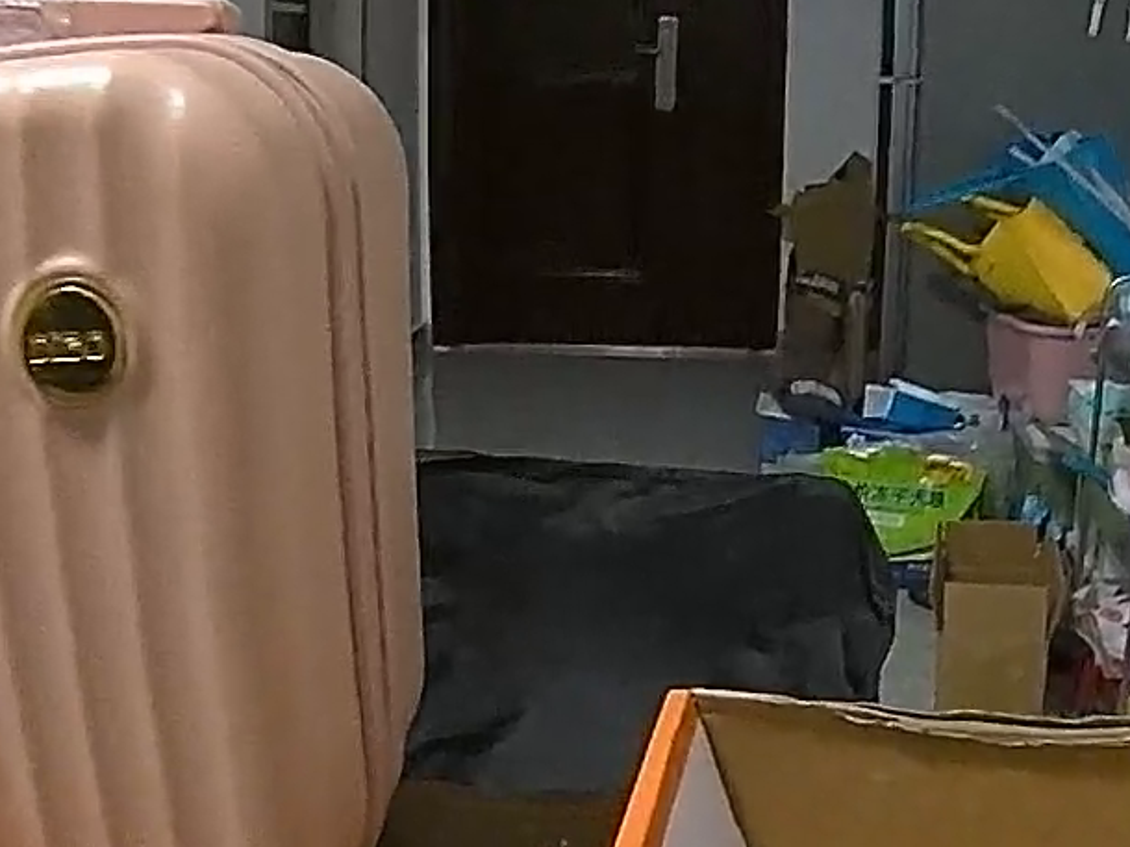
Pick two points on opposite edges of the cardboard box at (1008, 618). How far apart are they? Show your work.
True size ≈ 17.2 cm
Edges: (936, 615), (1053, 620)
Apparent size = √((1053 − 936)² + (620 − 615)²) = 117 px
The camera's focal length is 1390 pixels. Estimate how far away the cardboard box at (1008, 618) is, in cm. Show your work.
Depth = focal length × true size ÷ apparent size = 1390 × 17.2 ÷ 117 = 204.3 cm
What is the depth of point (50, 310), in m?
0.26
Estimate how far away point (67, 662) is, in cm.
28.8
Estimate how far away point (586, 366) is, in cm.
457.5
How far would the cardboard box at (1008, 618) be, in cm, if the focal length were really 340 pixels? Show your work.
Depth = focal length × true size ÷ apparent size = 340 × 17.2 ÷ 117 = 50.0 cm
